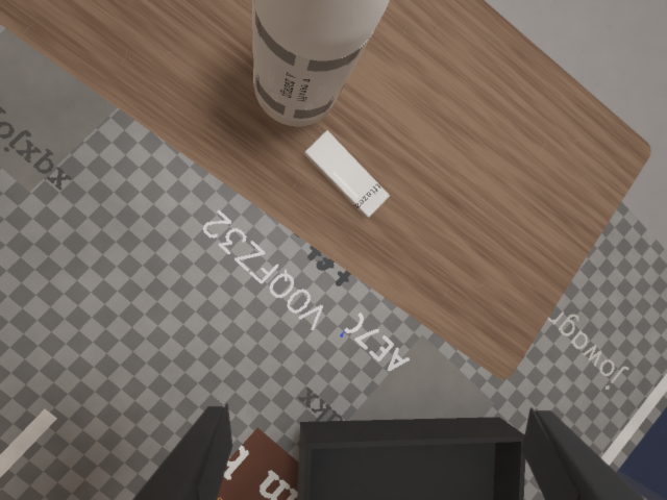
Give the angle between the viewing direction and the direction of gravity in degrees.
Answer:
10
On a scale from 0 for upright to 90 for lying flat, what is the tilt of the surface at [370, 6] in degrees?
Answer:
26
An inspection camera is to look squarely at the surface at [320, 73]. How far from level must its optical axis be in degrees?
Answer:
0
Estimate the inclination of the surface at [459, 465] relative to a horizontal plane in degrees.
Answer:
0
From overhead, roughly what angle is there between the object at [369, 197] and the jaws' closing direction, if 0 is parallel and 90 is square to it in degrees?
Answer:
44
